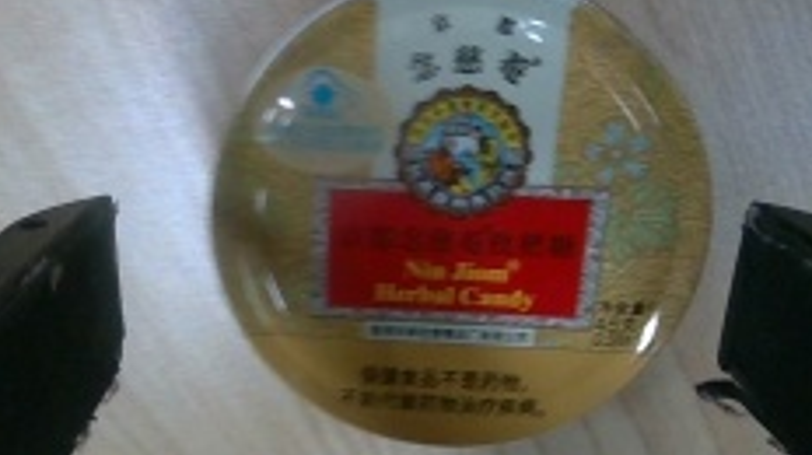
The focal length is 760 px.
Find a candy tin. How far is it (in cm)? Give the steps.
Pixel: (463, 204)
Edges: (215, 206), (708, 206)
Apparent size = 708 − 215 = 493 px
True size ≈ 6.8 cm
Distance from the camera = focal length × true size / apparent size = 760 × 6.8 / 493 = 10.5 cm
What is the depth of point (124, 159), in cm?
13.0
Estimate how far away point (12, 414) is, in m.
0.070
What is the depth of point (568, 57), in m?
0.097
